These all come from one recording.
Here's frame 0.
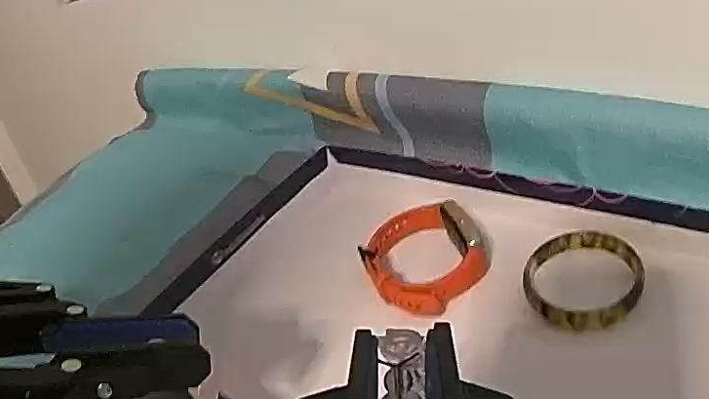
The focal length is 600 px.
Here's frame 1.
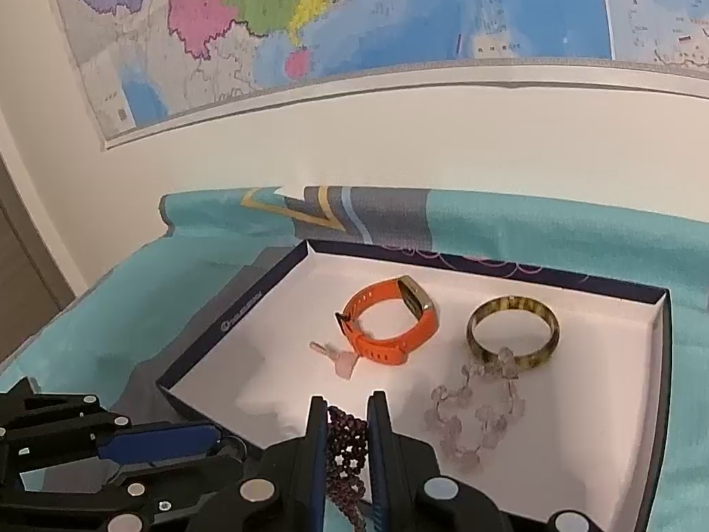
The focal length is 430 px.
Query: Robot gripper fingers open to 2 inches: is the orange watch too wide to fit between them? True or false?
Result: true
